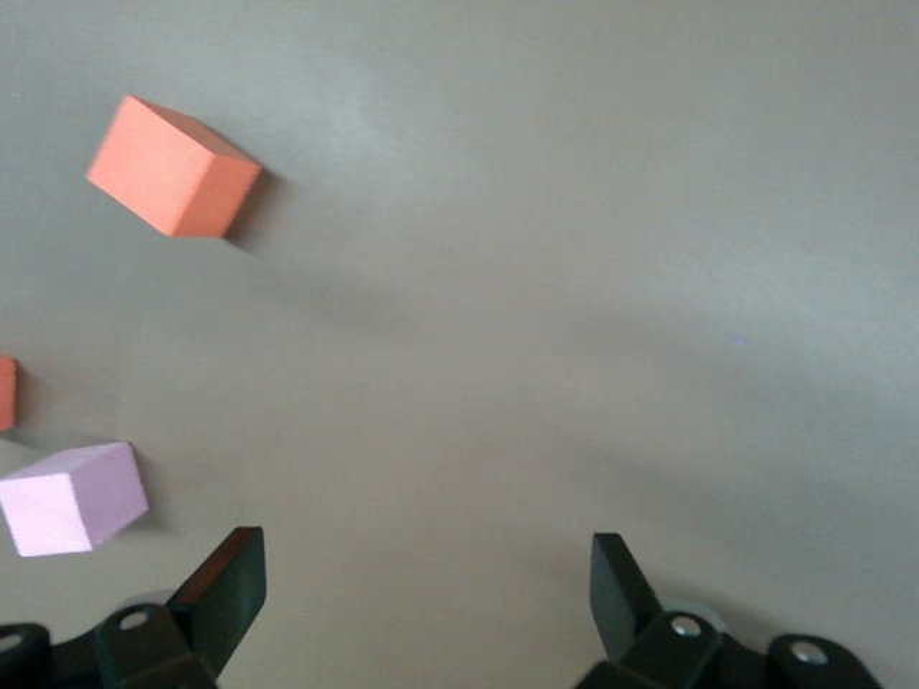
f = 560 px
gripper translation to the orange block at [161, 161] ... 7 inches left / 6 inches up / 7 inches forward.
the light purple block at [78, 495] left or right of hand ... Left.
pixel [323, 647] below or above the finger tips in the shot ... Below.
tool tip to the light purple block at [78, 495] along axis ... 9 inches.
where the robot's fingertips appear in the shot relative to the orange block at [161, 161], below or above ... Below.
